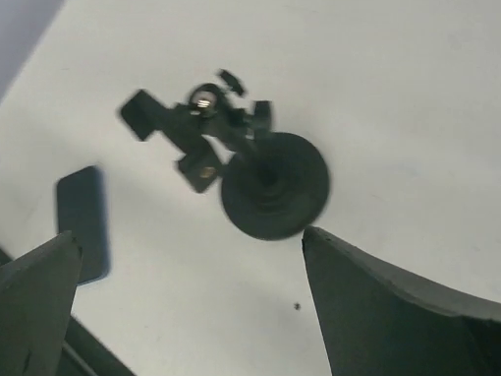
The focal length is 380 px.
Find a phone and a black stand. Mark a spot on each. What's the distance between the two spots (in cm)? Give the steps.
Phone: at (81, 198), depth ~ 48.6 cm
Black stand: at (275, 176), depth ~ 37.8 cm
Difference in the image plane ~ 22.5 cm
Depth difference = 48.6 - 37.8 = 10.8 cm
Straight-line distance = sqrt(difference in the image plane**2 + depth difference**2) = sqrt(22.5**2 + 10.8**2) = 25.0 cm
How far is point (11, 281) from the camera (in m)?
0.095
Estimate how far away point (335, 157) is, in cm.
37.5
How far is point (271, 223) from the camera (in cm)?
36.9
